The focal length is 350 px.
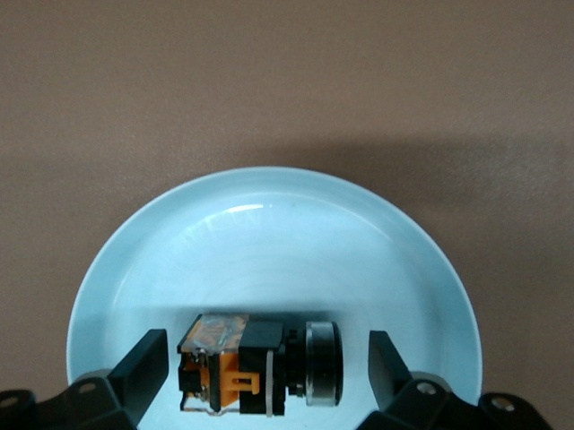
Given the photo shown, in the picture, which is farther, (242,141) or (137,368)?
(242,141)

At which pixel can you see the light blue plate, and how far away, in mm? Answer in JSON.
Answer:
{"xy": [269, 223], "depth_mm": 157}

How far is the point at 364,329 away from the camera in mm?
162

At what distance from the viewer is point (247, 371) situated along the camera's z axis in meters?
0.137

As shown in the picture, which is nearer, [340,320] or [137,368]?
[137,368]

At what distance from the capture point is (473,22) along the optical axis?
152 mm

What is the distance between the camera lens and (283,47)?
0.156 metres

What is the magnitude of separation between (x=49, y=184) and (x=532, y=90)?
22.9 centimetres

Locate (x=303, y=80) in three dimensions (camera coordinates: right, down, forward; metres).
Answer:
(0.006, -0.063, 0.157)

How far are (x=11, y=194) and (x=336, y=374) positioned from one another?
0.176m

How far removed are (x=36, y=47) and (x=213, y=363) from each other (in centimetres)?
16.4

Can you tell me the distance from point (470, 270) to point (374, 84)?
9.8cm

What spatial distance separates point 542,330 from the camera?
6.55 inches

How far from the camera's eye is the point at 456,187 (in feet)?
0.525

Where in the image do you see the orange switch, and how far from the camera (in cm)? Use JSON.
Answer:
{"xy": [256, 364], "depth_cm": 13.7}

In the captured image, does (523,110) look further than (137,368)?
Yes

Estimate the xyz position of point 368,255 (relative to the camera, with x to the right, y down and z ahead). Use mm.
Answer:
(35, 17, 156)

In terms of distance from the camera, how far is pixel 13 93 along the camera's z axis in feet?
0.536

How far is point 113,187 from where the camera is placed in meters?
0.167
